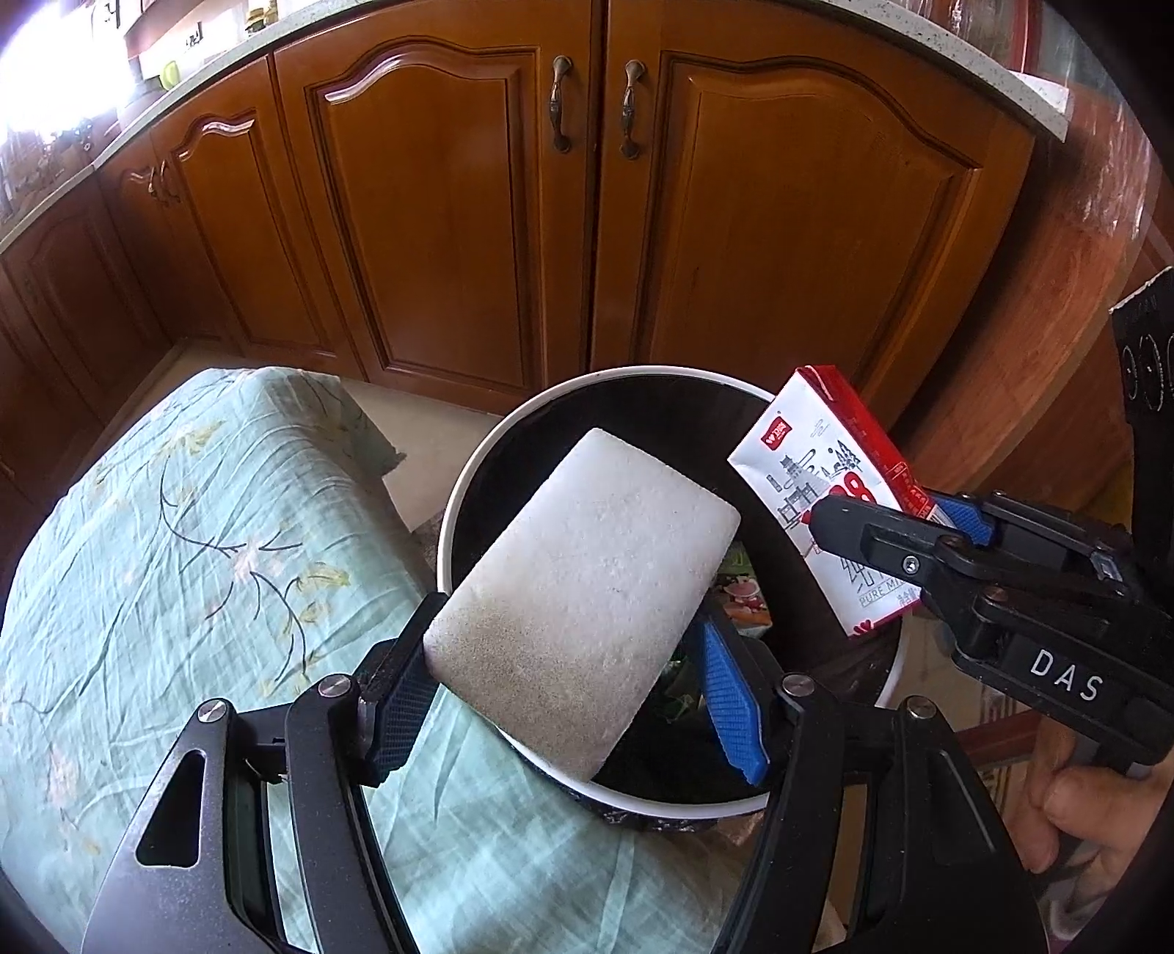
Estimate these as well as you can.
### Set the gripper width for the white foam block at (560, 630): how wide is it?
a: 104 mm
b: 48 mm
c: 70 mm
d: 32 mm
b

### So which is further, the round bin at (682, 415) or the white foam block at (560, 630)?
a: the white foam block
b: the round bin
b

